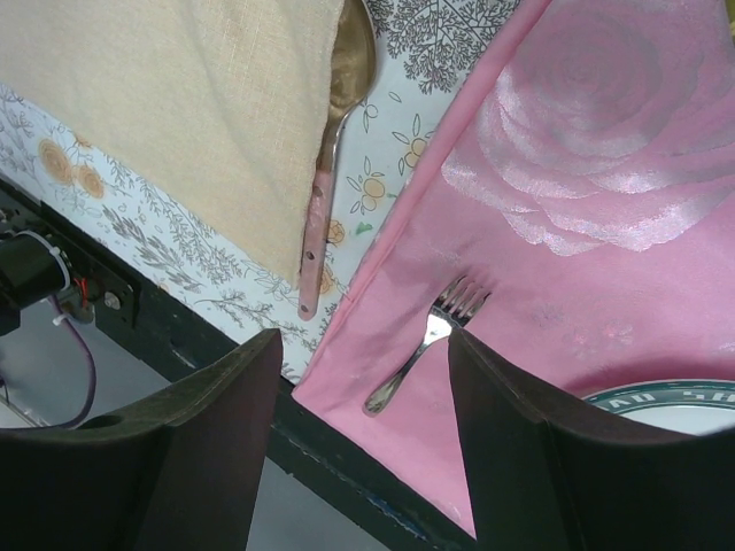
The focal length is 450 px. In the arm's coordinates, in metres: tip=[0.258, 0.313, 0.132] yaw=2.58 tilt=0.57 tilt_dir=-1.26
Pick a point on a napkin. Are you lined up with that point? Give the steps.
Napkin: at (572, 183)
Going straight down, the gripper lands at: (457, 227)
Offset right in the image ≈ 0.049 m
Offset up in the image ≈ 0.029 m
Image right, in the arm's axes = (cos(yaw), sin(yaw)) = (cos(2.58), sin(2.58)) = (-0.846, 0.533)
Image up, in the arm's axes = (-sin(yaw), cos(yaw)) = (-0.533, -0.846)
Move = offset right × image right + offset up × image up = 0.049 × (-0.846, 0.533) + 0.029 × (-0.533, -0.846) = (-0.057, 0.002) m
Target = tip + move = (0.258, 0.313) + (-0.057, 0.002) = (0.201, 0.315) m
Distance to move = √((-0.057)² + 0.002²) = 0.057 m
Lined up (within 0.02 m)? 0.057 ≥ 0.02, so no
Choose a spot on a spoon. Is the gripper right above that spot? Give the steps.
Spoon: at (353, 56)
Going straight down, the gripper lands at: (457, 227)
Offset right in the image ≈ -0.059 m
Offset up in the image ≈ 0.077 m
Image right, in the arm's axes = (cos(yaw), sin(yaw)) = (cos(2.58), sin(2.58)) = (-0.846, 0.533)
Image up, in the arm's axes = (-sin(yaw), cos(yaw)) = (-0.533, -0.846)
Move = offset right × image right + offset up × image up = -0.059 × (-0.846, 0.533) + 0.077 × (-0.533, -0.846) = (0.009, -0.097) m
Target = tip + move = (0.258, 0.313) + (0.009, -0.097) = (0.267, 0.216) m
Distance to move = √(0.009² + (-0.097)²) = 0.097 m
Lined up (within 0.02 m)? 0.097 ≥ 0.02, so no
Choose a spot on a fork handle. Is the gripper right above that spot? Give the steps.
Fork handle: at (379, 401)
Going straight down, the gripper lands at: (457, 227)
Offset right in the image ≈ -0.047 m
Offset up in the image ≈ -0.150 m
Image right, in the arm's axes = (cos(yaw), sin(yaw)) = (cos(2.58), sin(2.58)) = (-0.846, 0.533)
Image up, in the arm's axes = (-sin(yaw), cos(yaw)) = (-0.533, -0.846)
Move = offset right × image right + offset up × image up = -0.047 × (-0.846, 0.533) + (-0.150) × (-0.533, -0.846) = (0.120, 0.102) m
Target = tip + move = (0.258, 0.313) + (0.120, 0.102) = (0.378, 0.415) m
Distance to move = √(0.120² + 0.102²) = 0.157 m
Lined up (within 0.02 m)? 0.157 ≥ 0.02, so no
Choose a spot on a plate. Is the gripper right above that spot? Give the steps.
Plate: at (687, 406)
Going straight down, the gripper lands at: (457, 227)
Offset right in the image ≈ 0.124 m
Offset up in the image ≈ -0.075 m
Image right, in the arm's axes = (cos(yaw), sin(yaw)) = (cos(2.58), sin(2.58)) = (-0.846, 0.533)
Image up, in the arm's axes = (-sin(yaw), cos(yaw)) = (-0.533, -0.846)
Move = offset right × image right + offset up × image up = 0.124 × (-0.846, 0.533) + (-0.075) × (-0.533, -0.846) = (-0.065, 0.130) m
Target = tip + move = (0.258, 0.313) + (-0.065, 0.130) = (0.193, 0.443) m
Distance to move = √((-0.065)² + 0.130²) = 0.145 m
Lined up (within 0.02 m)? 0.145 ≥ 0.02, so no
